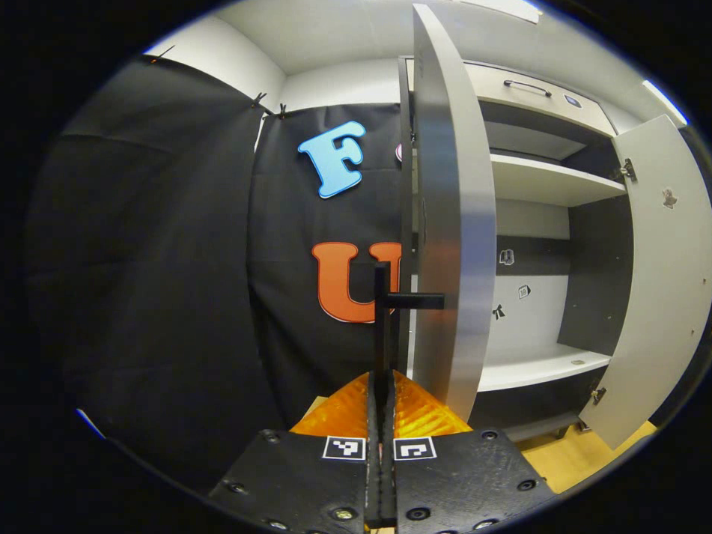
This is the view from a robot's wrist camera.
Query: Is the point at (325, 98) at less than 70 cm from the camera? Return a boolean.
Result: true
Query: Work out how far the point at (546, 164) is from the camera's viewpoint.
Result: 13.1 cm
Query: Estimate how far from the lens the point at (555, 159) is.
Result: 22.6 cm
